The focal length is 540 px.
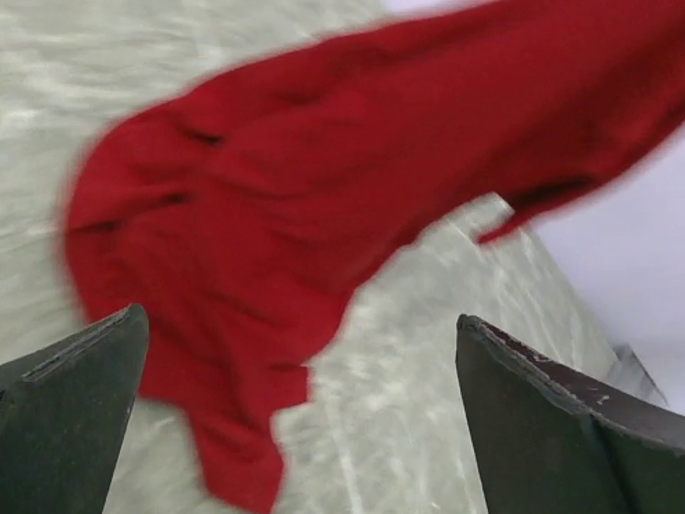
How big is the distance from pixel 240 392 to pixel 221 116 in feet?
0.614

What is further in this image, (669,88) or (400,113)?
(400,113)

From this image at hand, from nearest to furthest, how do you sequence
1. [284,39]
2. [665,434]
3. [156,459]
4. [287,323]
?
[665,434] → [156,459] → [287,323] → [284,39]

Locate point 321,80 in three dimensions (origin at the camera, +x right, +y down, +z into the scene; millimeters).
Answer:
(-13, -107, 329)

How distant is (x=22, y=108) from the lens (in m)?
0.397

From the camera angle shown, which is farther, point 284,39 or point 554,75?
point 284,39

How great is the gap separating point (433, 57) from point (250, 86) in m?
0.126

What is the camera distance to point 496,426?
116 millimetres

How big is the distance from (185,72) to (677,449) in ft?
1.731

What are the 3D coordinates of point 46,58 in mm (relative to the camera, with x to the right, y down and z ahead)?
(-242, -162, 427)

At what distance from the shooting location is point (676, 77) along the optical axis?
0.854ft

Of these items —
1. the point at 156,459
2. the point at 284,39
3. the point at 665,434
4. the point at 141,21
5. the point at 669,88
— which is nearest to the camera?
the point at 665,434

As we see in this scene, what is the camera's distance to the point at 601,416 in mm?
80

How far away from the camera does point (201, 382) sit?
1.191 feet

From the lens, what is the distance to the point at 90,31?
1.528 ft

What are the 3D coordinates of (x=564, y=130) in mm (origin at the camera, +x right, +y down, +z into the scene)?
(119, -68, 294)

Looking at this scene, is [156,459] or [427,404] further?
[427,404]

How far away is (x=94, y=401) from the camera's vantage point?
113 mm

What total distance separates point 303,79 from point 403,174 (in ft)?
0.282

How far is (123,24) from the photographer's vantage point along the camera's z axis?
0.492 m

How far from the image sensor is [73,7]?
0.467 metres

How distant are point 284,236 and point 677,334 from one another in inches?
24.28

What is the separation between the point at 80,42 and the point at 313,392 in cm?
35.9
